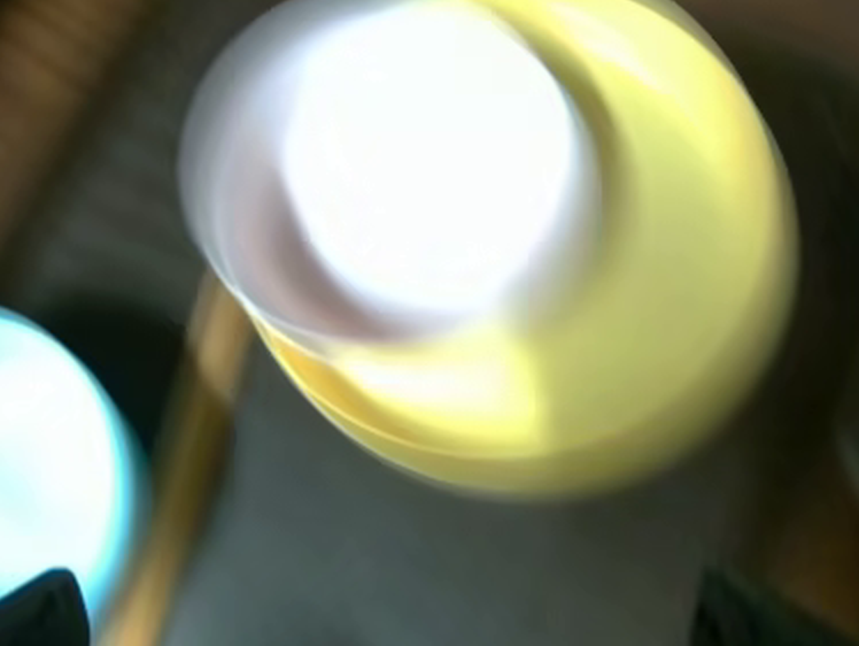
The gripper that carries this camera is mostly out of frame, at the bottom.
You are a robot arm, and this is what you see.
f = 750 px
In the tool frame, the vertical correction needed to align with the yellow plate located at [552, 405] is 2.0 inches down.
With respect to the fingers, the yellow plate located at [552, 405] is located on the right.
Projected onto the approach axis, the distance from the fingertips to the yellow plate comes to 6.1 inches.
